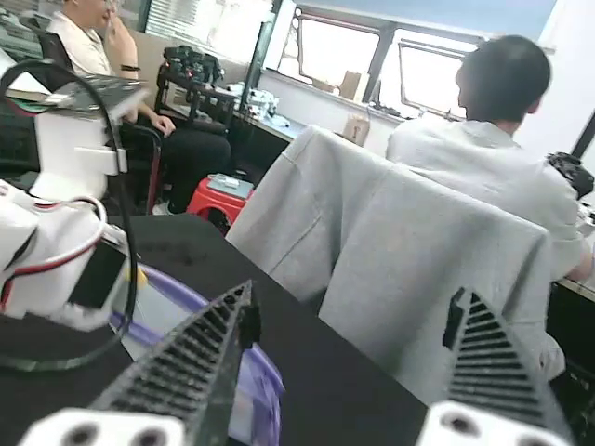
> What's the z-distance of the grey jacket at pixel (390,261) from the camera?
Around 61.6 cm.
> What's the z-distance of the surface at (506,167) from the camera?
Around 71.1 cm.
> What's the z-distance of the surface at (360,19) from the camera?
Around 241.3 cm.
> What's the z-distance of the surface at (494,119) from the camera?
Around 80.4 cm.
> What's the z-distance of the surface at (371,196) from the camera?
Around 63.8 cm.
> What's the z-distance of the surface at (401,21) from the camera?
Around 230.3 cm.
